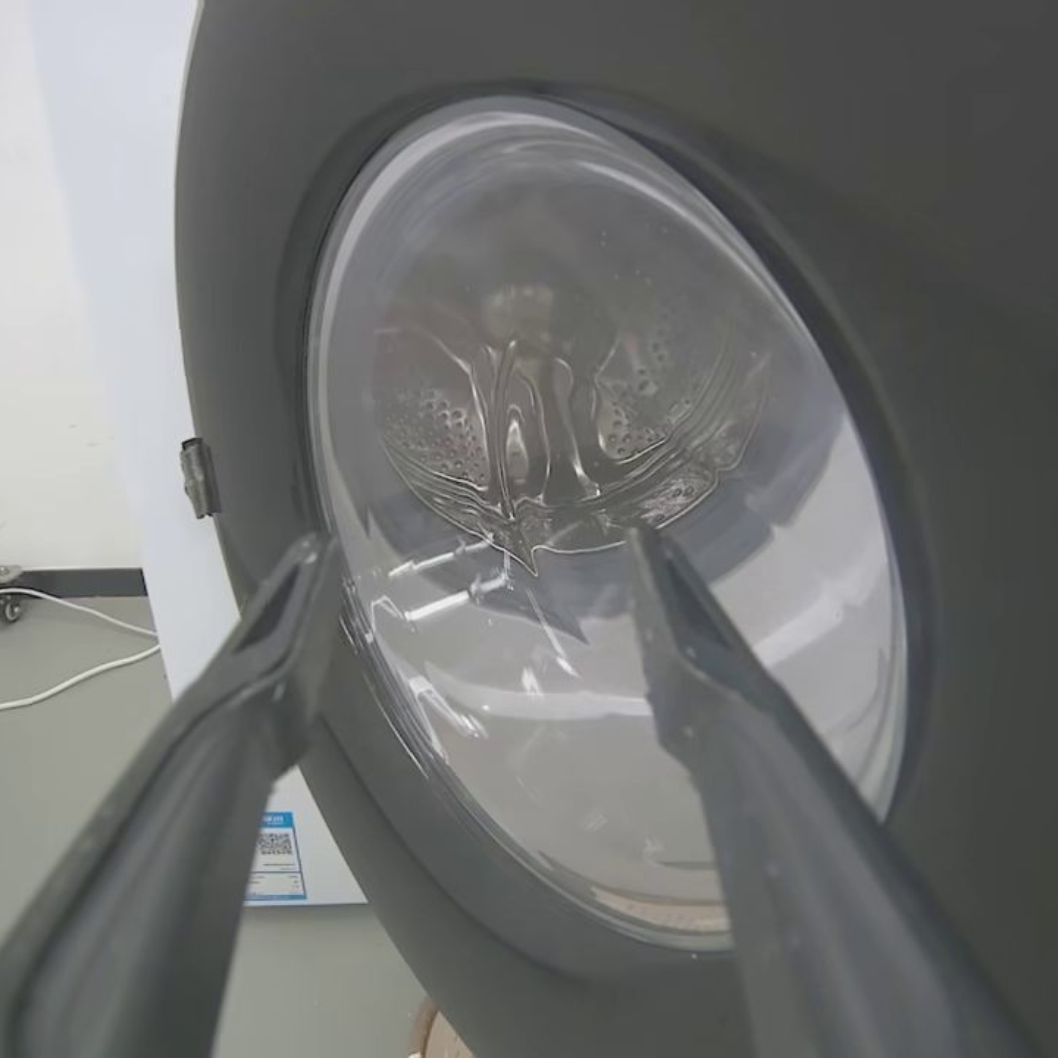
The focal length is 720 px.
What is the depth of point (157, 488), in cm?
46.1
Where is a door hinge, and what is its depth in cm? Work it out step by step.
Location: (204, 501)
Edge pixels: (192, 438), (205, 516)
Apparent size = sqrt((205 - 192)**2 + (516 - 438)**2) = 79 px
Actual size ~ 4.8 cm
Distance from the camera = focal length * actual size / apparent size = 720 * 4.8 / 79 = 43.7 cm
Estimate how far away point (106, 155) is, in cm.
38.4
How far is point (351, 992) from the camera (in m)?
0.594
